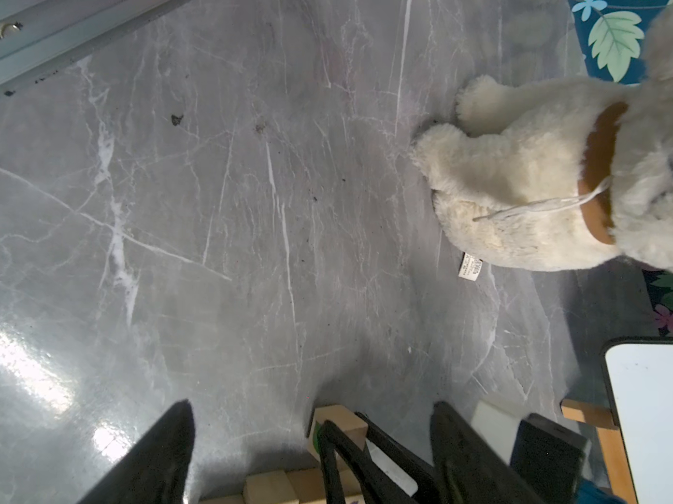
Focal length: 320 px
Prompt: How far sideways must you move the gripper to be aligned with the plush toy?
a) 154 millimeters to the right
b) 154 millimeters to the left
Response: a)

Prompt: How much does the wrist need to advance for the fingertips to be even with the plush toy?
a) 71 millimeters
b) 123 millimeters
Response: b)

